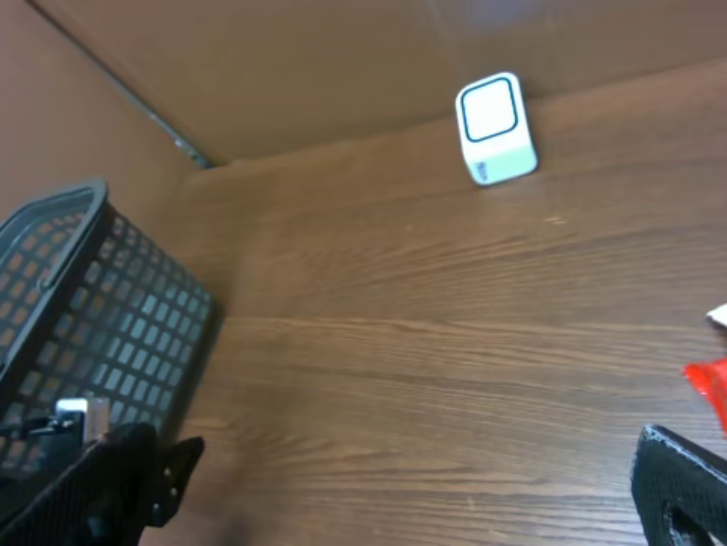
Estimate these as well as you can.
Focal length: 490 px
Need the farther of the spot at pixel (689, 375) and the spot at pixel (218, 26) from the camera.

spot at pixel (218, 26)

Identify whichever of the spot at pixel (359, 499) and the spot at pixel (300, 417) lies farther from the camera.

spot at pixel (300, 417)

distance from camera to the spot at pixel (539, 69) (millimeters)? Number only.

685

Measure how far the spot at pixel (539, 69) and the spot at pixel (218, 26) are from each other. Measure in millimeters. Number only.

520

